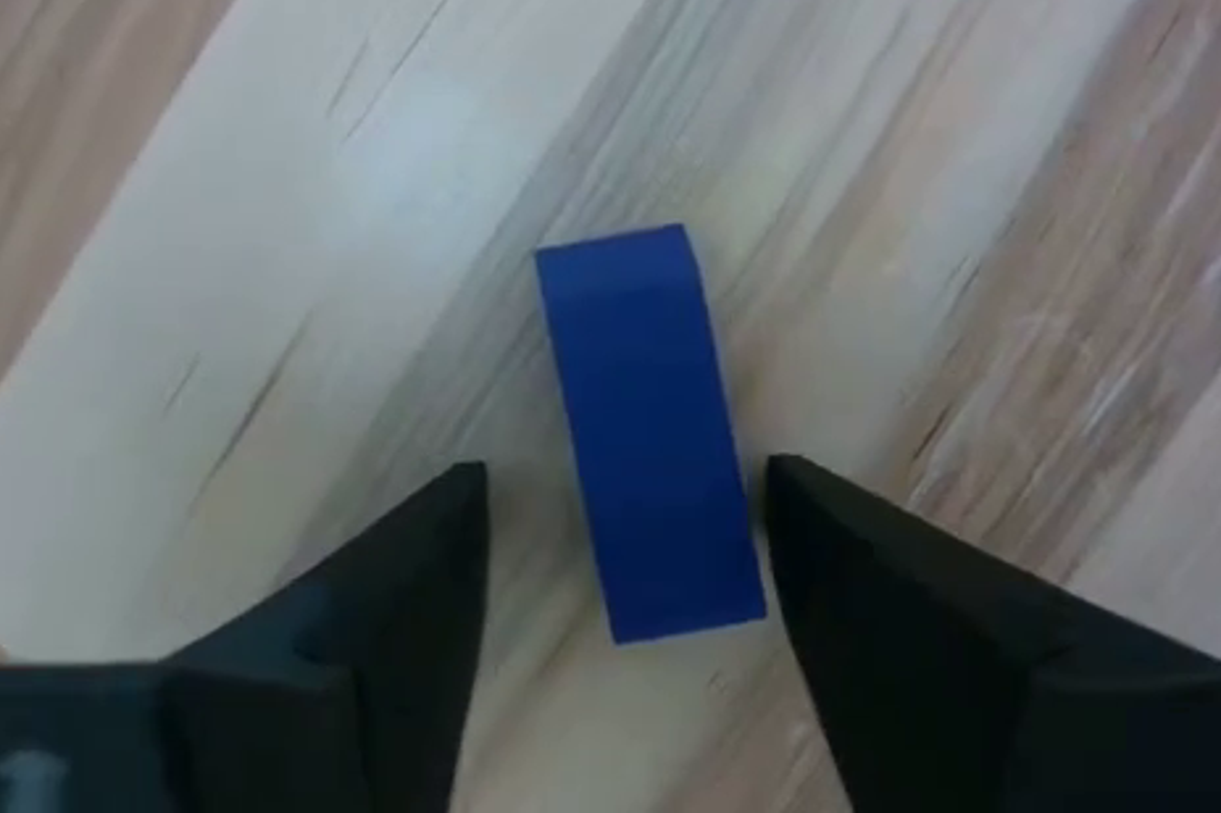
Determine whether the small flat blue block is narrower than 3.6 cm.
Yes
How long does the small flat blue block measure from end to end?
5 cm
